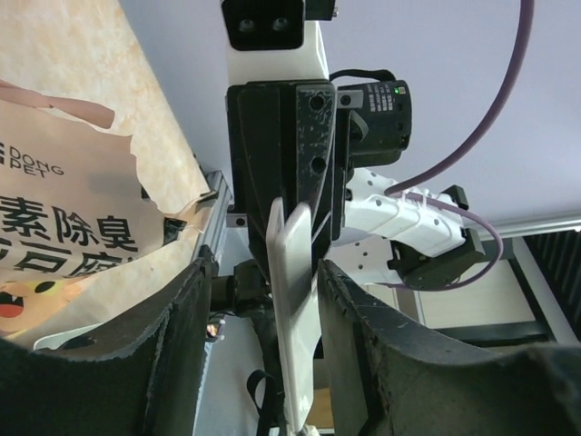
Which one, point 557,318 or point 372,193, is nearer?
point 372,193

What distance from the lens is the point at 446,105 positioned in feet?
2.480

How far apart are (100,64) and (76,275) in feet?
1.385

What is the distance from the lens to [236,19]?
0.203 m

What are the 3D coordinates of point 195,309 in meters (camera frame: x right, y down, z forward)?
(-0.027, 0.026, 0.109)

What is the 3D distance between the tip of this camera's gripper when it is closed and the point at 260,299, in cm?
47.6

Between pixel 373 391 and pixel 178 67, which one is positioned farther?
pixel 178 67

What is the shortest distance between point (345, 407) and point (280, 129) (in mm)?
154

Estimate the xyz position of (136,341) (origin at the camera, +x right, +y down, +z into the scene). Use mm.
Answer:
(-29, 23, 71)

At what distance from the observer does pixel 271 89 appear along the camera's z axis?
0.210 m

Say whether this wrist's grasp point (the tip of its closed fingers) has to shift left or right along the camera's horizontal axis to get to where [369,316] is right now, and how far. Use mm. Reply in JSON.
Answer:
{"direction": "right", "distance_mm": 28}

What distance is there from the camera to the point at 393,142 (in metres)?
0.310

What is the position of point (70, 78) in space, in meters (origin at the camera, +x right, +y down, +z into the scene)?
(-0.264, -0.167, 0.449)

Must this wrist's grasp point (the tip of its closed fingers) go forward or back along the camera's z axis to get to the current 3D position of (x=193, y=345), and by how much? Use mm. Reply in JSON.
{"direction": "back", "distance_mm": 41}

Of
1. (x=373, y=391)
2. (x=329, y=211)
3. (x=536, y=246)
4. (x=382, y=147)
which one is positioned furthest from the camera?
(x=536, y=246)

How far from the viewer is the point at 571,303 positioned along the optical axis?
4.017m

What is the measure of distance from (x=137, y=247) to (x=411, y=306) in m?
1.062

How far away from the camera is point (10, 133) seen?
0.584ft

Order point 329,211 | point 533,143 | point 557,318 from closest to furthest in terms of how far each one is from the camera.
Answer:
point 329,211 < point 533,143 < point 557,318

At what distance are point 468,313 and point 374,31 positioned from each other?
4.182 metres

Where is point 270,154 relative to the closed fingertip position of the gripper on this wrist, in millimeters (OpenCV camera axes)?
(0, -54, 65)

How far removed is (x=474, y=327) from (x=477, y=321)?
8.3cm

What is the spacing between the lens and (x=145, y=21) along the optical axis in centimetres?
63.5

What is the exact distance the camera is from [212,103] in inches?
30.35

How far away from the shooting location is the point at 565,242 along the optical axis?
13.365 feet

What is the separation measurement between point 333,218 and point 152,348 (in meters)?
0.190

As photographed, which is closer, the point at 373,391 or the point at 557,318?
the point at 373,391
